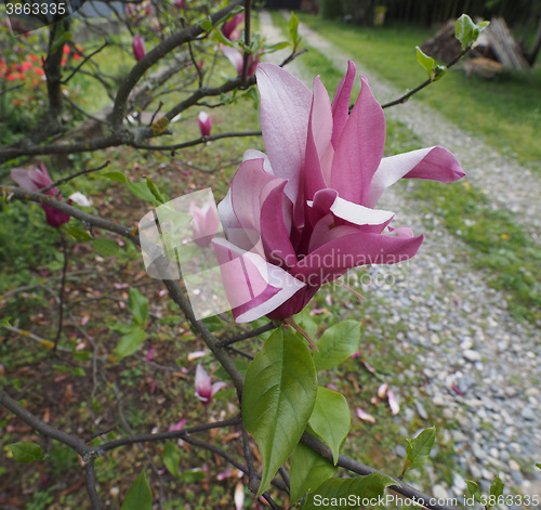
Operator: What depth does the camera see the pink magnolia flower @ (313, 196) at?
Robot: 286 millimeters.
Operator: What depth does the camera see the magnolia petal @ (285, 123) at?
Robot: 284 millimeters.
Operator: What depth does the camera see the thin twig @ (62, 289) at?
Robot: 687 millimeters.
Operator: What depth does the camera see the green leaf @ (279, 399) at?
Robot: 299 millimeters.
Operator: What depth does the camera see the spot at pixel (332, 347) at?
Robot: 464 millimeters.
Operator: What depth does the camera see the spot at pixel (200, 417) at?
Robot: 962 millimeters.
